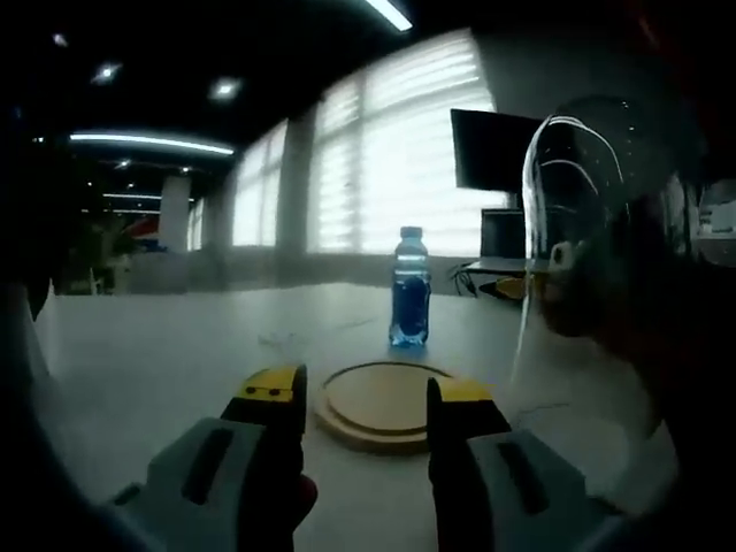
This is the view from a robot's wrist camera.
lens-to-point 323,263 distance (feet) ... 7.0
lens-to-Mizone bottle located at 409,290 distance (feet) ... 1.3
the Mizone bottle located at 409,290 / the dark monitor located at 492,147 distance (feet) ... 2.7
